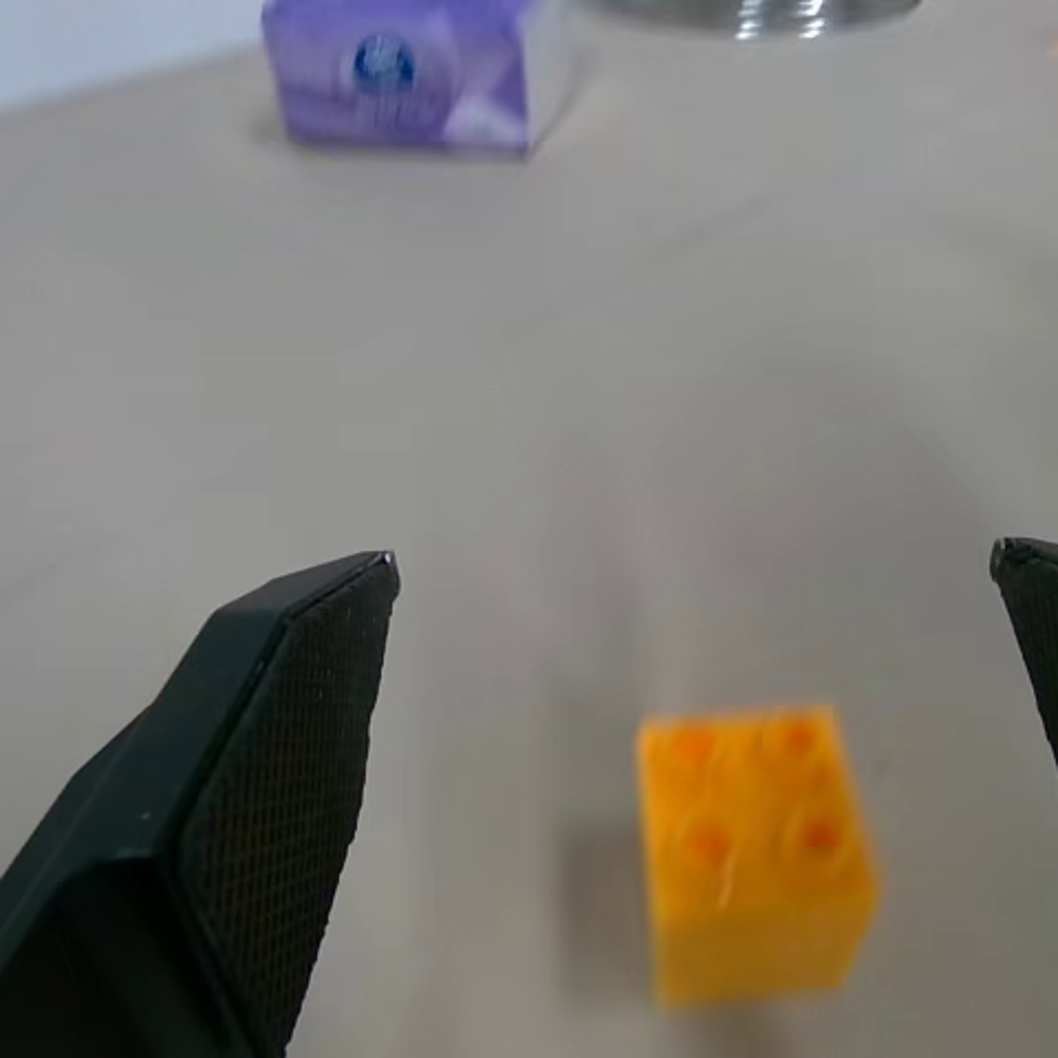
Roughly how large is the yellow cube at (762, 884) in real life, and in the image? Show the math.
Physical span ≈ 4.5 cm
Edge pixels: (749, 714), (771, 993)
Apparent span = √((771 − 749)² + (993 − 714)²) = 280 px
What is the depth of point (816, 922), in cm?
12.5
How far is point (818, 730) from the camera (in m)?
0.138
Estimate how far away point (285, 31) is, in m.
0.371
